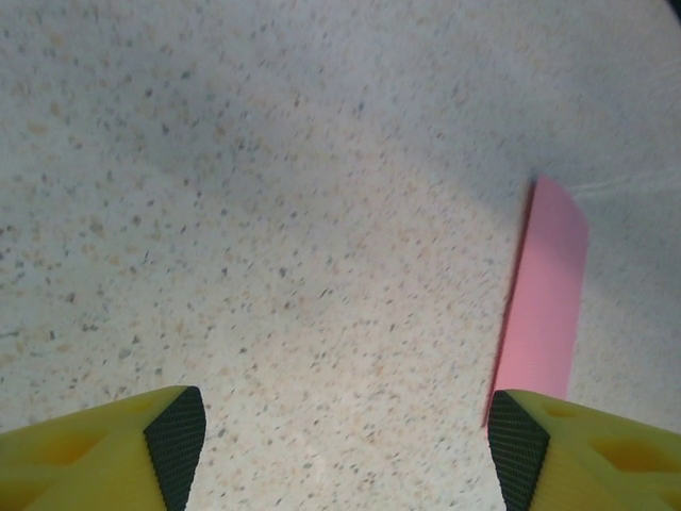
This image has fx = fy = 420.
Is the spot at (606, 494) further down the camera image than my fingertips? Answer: Yes.
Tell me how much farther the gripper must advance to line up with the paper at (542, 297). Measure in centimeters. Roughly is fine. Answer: 20 centimeters.
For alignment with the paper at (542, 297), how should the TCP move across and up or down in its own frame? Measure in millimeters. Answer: 149 millimeters to the right, 99 millimeters down.
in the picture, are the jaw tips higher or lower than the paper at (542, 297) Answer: Lower.
